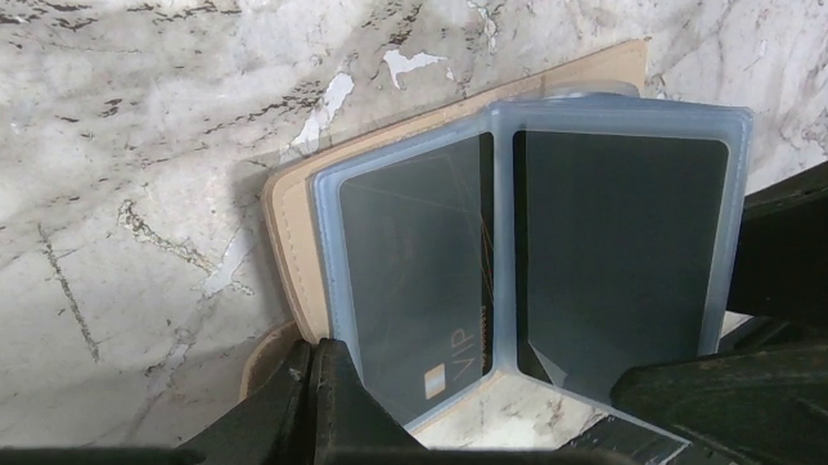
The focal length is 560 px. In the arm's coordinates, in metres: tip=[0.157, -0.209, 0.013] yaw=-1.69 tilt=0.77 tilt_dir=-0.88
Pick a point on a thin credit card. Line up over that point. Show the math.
Thin credit card: pixel (415, 204)
Where the gripper would land: (304, 343)
Offset right in the image ≈ 0.031 m
Offset up in the image ≈ 0.037 m
Image right, in the arm's axes = (cos(yaw), sin(yaw)) = (cos(-1.69), sin(-1.69)) = (-0.119, -0.993)
Image up, in the arm's axes = (-sin(yaw), cos(yaw)) = (0.993, -0.119)
Move = offset right * image right + offset up * image up = 0.031 * (-0.119, -0.993) + 0.037 * (0.993, -0.119) = (0.033, -0.035) m
New position = tip + move = (0.157, -0.209) + (0.033, -0.035) = (0.190, -0.244) m
Length of the move = sqrt(0.033^2 + (-0.035)^2) = 0.048 m
Lined up before moving (within 0.02 m)? 0.048 >= 0.02, so no
